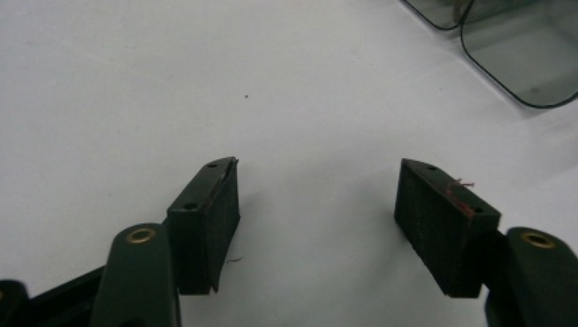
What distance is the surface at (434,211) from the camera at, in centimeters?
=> about 7.4 cm
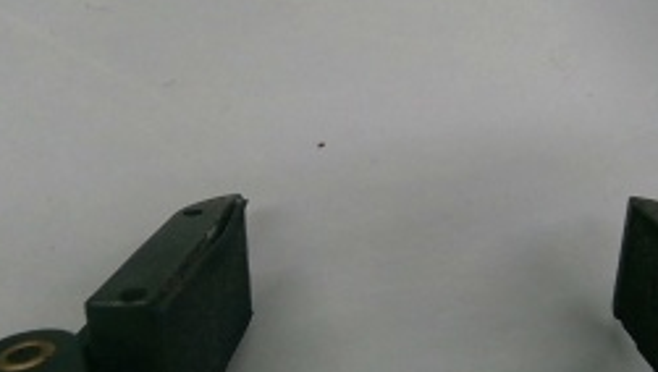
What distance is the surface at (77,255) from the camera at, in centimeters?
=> about 11.5 cm
